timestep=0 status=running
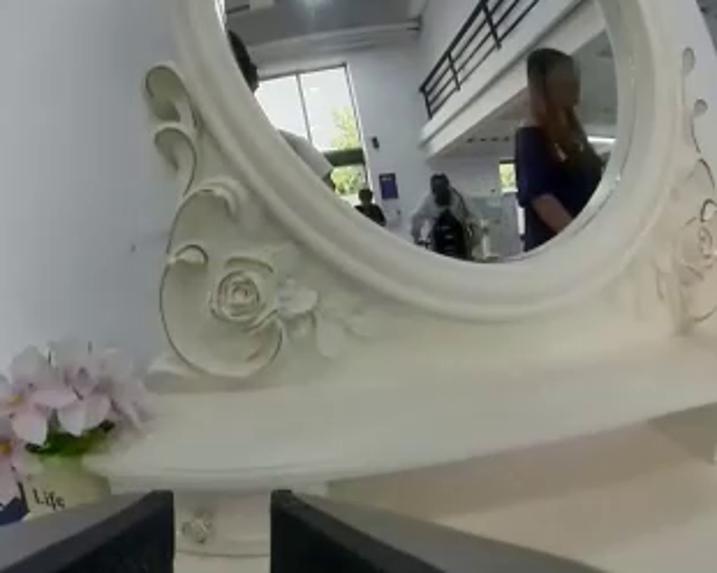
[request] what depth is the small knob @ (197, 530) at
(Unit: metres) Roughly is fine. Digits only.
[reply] 0.19
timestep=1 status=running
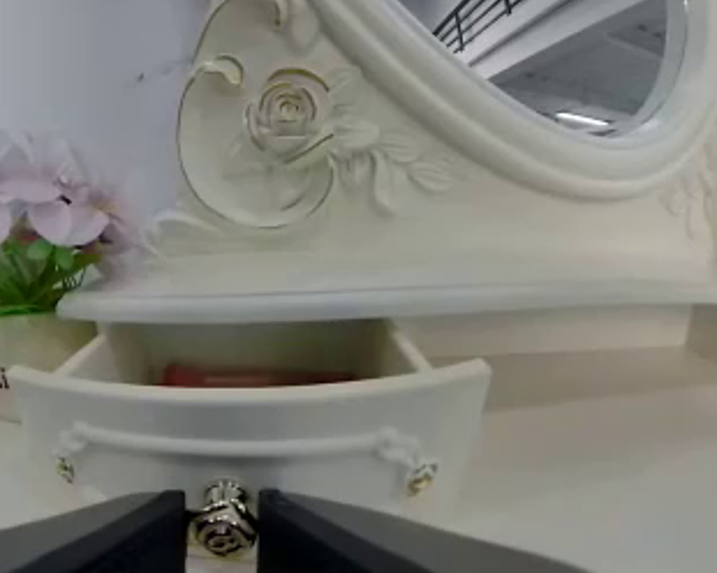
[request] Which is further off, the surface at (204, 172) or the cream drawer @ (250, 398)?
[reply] surface at (204, 172)
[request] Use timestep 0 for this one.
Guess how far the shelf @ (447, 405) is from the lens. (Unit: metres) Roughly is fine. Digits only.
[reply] 0.28
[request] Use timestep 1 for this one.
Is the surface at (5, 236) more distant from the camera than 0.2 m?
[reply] No
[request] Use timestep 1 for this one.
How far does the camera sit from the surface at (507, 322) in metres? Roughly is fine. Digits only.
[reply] 0.31
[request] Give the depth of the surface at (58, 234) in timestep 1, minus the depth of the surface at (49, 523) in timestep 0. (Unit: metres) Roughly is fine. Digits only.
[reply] 0.06
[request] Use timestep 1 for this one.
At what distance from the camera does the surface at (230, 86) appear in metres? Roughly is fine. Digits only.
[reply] 0.23
